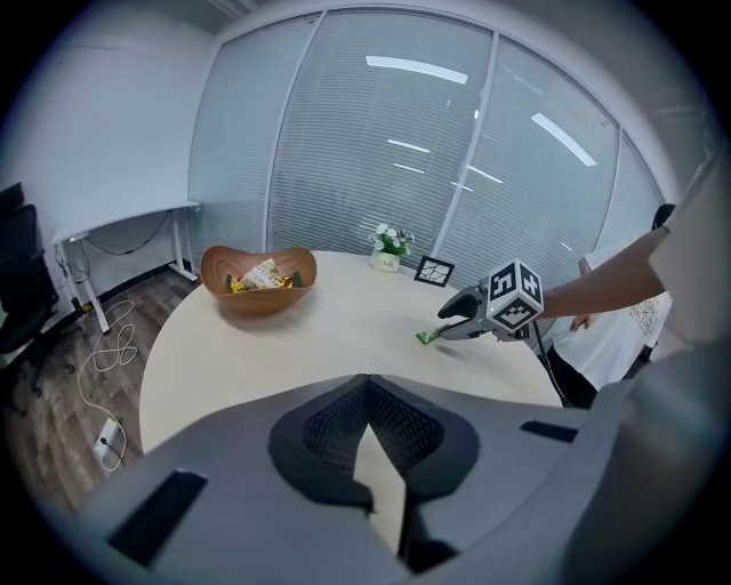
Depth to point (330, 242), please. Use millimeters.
1019 millimeters, roughly.

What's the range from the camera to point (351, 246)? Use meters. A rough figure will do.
Approximately 1.00 meters.

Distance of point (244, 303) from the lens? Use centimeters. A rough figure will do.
23 centimeters.

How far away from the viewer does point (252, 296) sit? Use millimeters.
Point (252, 296) sits about 224 millimeters away.

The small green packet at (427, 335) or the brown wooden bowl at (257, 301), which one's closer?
The brown wooden bowl is the nearer one.

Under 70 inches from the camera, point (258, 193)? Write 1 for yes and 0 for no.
1

